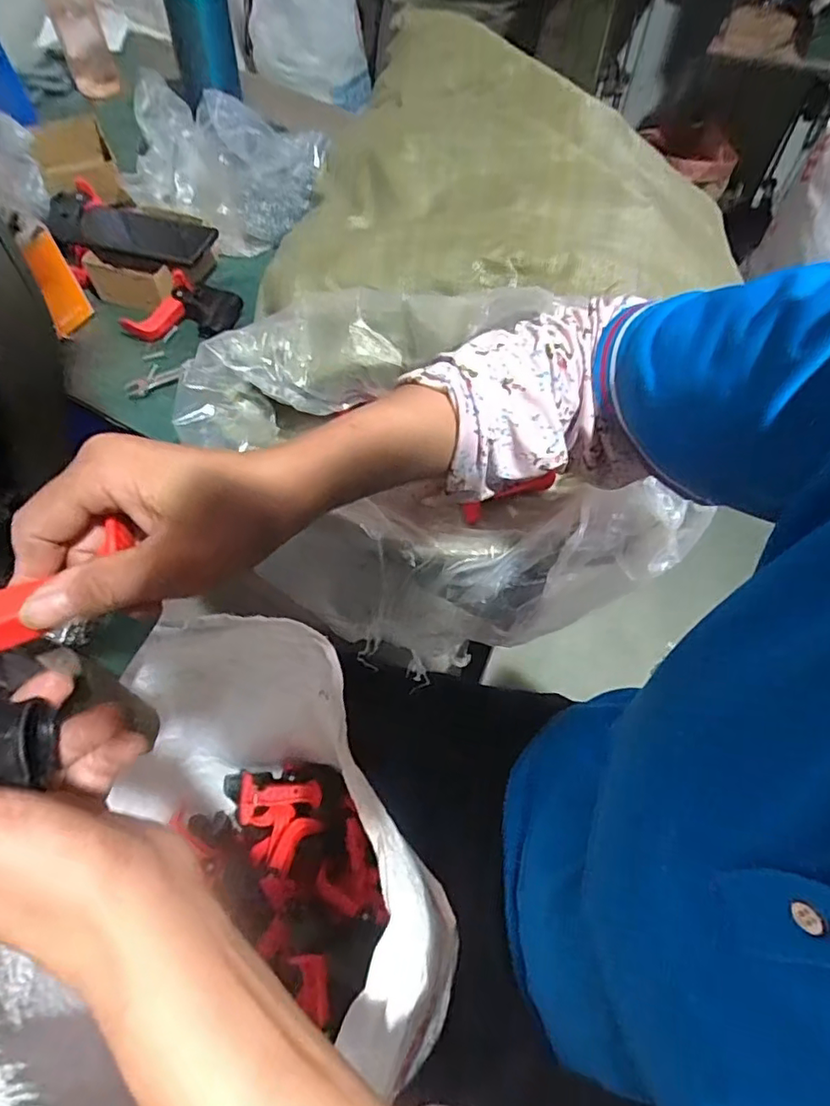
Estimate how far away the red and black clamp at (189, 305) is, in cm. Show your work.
Edge pixels: (120, 320), (242, 311)
True span ≈ 12.7 cm
Apparent span = √((242 − 120)² + (320 − 311)²) = 122 px
Focal length ≈ 570 px
Depth = focal length × true span / apparent span = 570 × 12.7 / 122 = 59.3 cm
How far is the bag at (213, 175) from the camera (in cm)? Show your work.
Edge pixels: (133, 110), (315, 187)
True span ≈ 21.8 cm
Apparent span = √((315 − 133)² + (187 − 110)²) = 198 px
Depth = focal length × true span / apparent span = 570 × 21.8 / 198 = 62.8 cm
